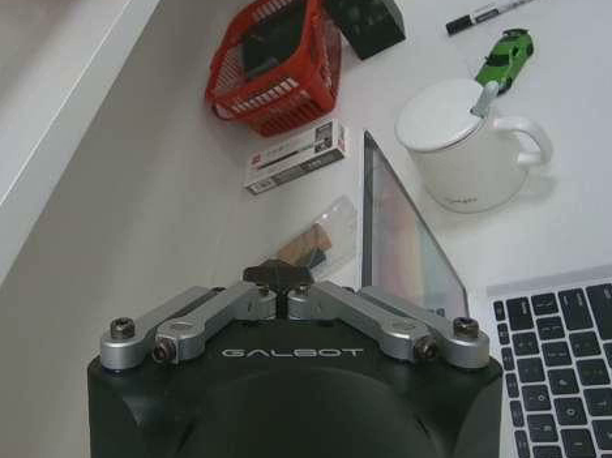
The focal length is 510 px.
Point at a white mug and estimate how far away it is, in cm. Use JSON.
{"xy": [473, 162], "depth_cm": 43.6}
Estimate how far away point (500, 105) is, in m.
0.539
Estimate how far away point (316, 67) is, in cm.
69.5
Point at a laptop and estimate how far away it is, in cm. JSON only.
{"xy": [577, 338], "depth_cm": 35.2}
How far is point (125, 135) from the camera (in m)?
0.621
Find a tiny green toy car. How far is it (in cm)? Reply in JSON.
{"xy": [513, 51], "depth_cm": 55.1}
